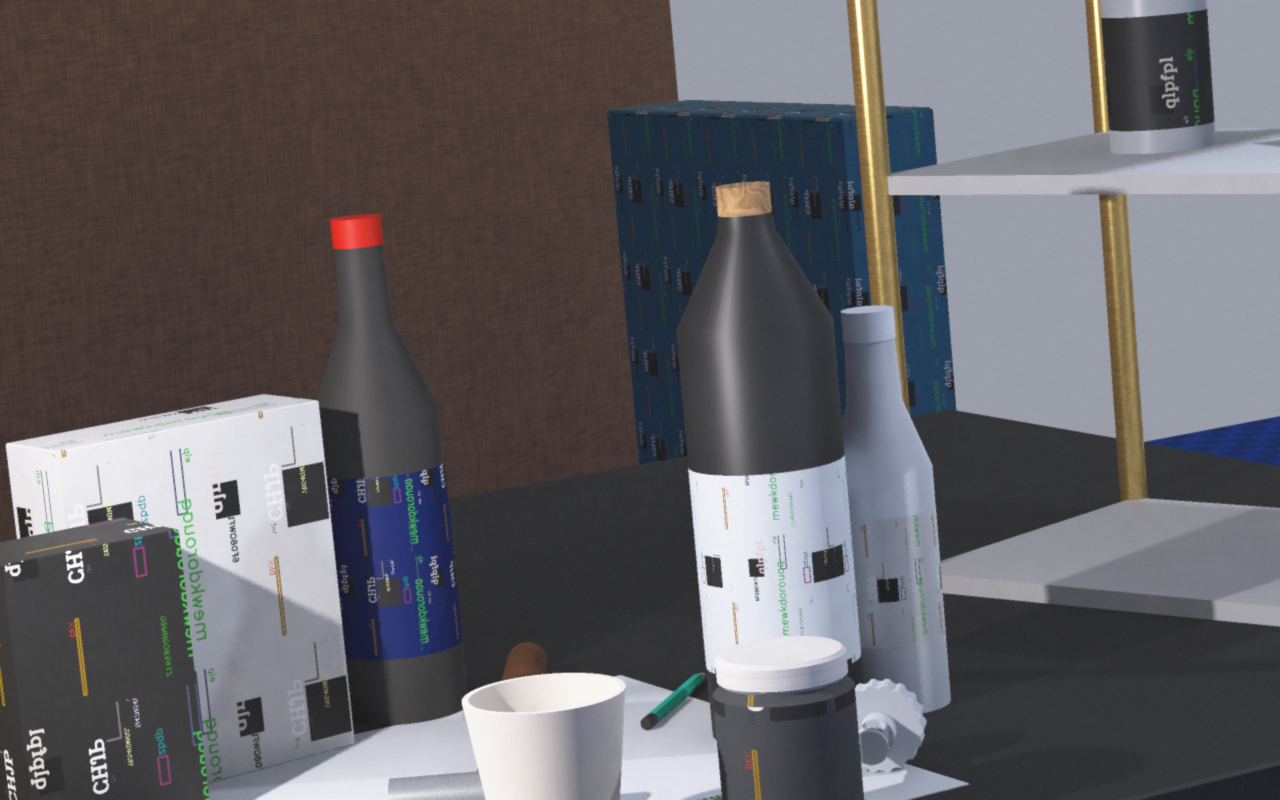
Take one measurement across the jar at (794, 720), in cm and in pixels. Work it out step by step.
Physical span ≈ 7.1 cm
Edge pixels: (715, 727), (856, 715)
Span in the image = √((856 − 715)² + (727 − 715)²) = 142 px
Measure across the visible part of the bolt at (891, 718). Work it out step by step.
Physical span ≈ 4.8 cm
Edge pixels: (888, 679), (895, 766)
Span in the image = √((895 − 888)² + (766 − 679)²) = 87 px
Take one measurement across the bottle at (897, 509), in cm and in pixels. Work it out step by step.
Physical span ≈ 4.9 cm
Edge pixels: (850, 513), (935, 506)
Span in the image = √((935 − 850)² + (513 − 506)²) = 85 px
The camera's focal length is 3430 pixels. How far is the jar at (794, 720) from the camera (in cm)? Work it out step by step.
Depth = focal length × physical span / span in the image = 3430 × 7.1 / 142 = 171.5 cm
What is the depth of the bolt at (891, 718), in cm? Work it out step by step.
Depth = focal length × physical span / span in the image = 3430 × 4.8 / 87 = 189.2 cm
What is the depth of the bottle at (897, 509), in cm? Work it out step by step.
Depth = focal length × physical span / span in the image = 3430 × 4.9 / 85 = 197.7 cm
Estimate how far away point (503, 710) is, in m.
1.74
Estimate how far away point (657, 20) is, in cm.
698.7
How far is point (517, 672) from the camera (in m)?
2.04
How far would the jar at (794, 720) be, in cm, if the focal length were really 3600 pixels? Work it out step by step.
Depth = focal length × physical span / span in the image = 3600 × 7.1 / 142 = 180.0 cm
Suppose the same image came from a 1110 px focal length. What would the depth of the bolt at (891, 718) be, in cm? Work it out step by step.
Depth = focal length × physical span / span in the image = 1110 × 4.8 / 87 = 61.2 cm
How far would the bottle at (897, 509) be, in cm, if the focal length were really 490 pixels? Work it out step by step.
Depth = focal length × physical span / span in the image = 490 × 4.9 / 85 = 28.2 cm
